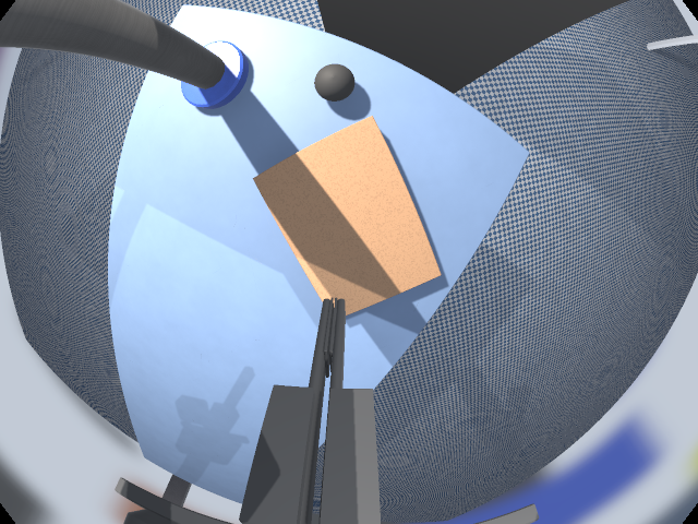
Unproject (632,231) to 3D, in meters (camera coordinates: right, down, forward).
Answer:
(2.122, -0.225, 1.143)

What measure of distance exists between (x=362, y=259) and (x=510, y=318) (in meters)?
1.52

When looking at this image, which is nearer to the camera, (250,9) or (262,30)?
(262,30)

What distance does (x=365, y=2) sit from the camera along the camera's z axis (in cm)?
46.8

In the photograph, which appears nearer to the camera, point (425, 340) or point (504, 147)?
point (504, 147)

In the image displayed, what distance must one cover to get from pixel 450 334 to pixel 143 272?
4.902ft

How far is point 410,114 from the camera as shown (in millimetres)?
262

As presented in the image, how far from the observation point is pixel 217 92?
235 mm

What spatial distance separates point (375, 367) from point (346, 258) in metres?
0.20

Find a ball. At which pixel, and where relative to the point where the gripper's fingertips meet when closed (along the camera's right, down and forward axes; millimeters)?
(334, 82), offset (-6, -203, 67)

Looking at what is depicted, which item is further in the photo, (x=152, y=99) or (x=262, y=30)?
(x=152, y=99)

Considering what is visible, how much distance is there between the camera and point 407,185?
29.2 cm

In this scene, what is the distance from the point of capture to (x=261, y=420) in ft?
1.51

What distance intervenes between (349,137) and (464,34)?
21.74 inches

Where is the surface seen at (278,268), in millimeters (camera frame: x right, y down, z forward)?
(-91, 8, 333)

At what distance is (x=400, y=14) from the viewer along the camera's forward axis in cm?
47.1

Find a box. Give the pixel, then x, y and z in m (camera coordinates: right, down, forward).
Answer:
(350, 217), at (0.002, -0.047, 0.275)

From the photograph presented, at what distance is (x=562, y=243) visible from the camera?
3.969ft

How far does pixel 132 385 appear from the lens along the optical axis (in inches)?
18.30
